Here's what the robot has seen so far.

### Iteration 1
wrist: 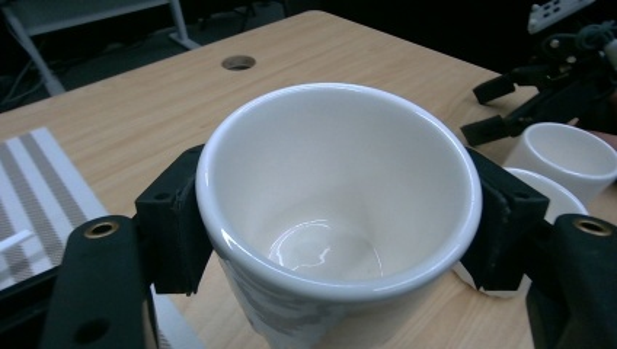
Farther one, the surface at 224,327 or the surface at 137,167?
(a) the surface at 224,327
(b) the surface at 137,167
(b) the surface at 137,167

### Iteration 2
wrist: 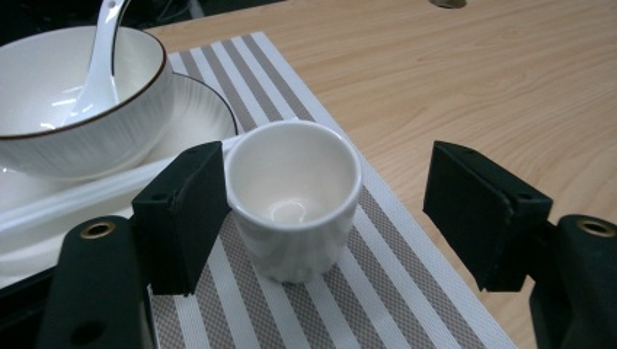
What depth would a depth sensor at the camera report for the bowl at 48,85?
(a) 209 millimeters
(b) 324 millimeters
(a) 209 millimeters

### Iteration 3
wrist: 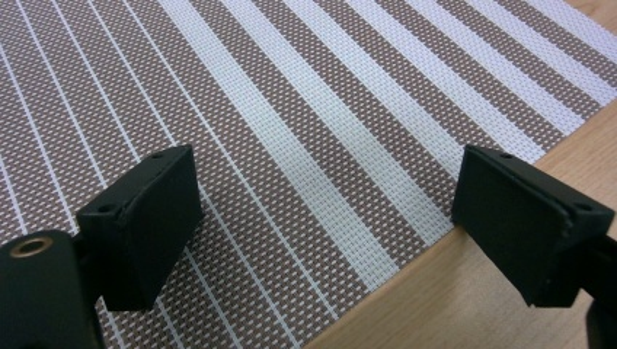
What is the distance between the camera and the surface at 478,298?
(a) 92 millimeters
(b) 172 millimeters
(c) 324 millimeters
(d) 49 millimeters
(a) 92 millimeters
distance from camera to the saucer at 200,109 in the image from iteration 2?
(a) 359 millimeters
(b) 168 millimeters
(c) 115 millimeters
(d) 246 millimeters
(d) 246 millimeters
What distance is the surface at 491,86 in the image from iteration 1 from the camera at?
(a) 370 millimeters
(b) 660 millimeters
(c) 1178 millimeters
(a) 370 millimeters
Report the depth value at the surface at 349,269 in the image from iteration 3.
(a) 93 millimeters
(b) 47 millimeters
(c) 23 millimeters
(a) 93 millimeters
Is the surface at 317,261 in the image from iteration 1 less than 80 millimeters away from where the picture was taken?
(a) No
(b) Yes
(a) No
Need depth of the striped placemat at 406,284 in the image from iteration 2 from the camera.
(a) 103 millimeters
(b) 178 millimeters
(b) 178 millimeters
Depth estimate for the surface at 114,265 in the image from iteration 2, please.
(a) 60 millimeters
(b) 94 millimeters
(a) 60 millimeters
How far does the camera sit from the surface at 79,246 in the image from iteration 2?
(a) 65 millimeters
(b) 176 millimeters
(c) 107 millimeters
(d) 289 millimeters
(a) 65 millimeters
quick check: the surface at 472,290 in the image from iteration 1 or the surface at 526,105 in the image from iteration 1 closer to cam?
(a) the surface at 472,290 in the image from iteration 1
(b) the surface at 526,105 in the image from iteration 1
(a) the surface at 472,290 in the image from iteration 1
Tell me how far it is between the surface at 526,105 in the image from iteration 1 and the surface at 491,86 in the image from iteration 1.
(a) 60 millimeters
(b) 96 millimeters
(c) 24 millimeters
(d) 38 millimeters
(b) 96 millimeters
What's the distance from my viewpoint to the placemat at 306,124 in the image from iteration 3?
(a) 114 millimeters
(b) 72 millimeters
(a) 114 millimeters
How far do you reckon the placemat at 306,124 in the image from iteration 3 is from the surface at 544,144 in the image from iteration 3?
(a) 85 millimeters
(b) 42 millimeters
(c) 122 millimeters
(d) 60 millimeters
(a) 85 millimeters
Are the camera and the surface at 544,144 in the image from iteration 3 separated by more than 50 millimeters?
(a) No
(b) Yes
(b) Yes
